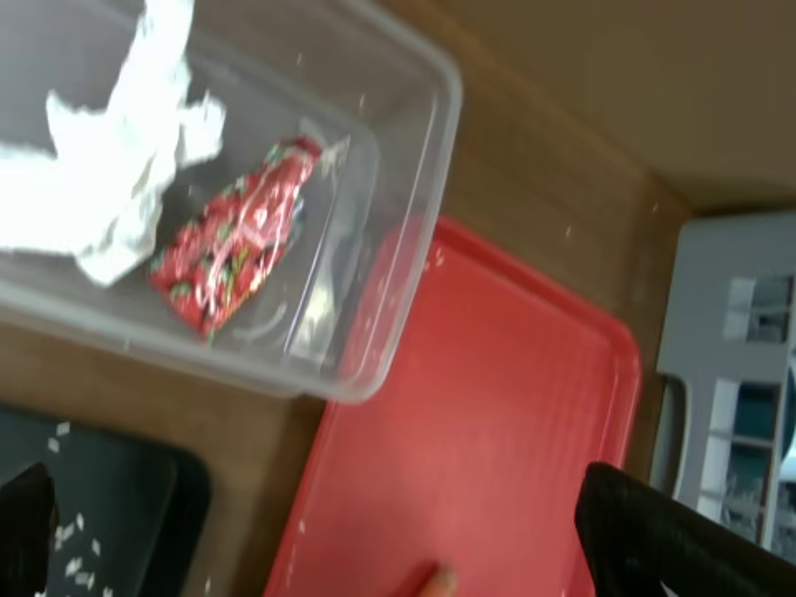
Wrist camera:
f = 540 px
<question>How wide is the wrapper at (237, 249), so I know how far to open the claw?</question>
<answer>5.1 cm</answer>
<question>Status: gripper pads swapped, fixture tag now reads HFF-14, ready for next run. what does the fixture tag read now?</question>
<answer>The fixture tag now reads HFF-14.</answer>
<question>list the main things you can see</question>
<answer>Clear plastic bin, crumpled white tissue, shiny red wrapper, red tray, grey slotted container, dark flat object with white flecks</answer>
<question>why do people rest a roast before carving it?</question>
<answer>Resting lets the juices settle back into the meat so fewer run out when it's cut.</answer>
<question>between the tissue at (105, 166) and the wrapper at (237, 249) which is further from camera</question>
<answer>the wrapper</answer>
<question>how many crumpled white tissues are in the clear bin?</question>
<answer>Just one</answer>
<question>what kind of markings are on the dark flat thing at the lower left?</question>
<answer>Small white flecks</answer>
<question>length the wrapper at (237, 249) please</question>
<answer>12.8 cm</answer>
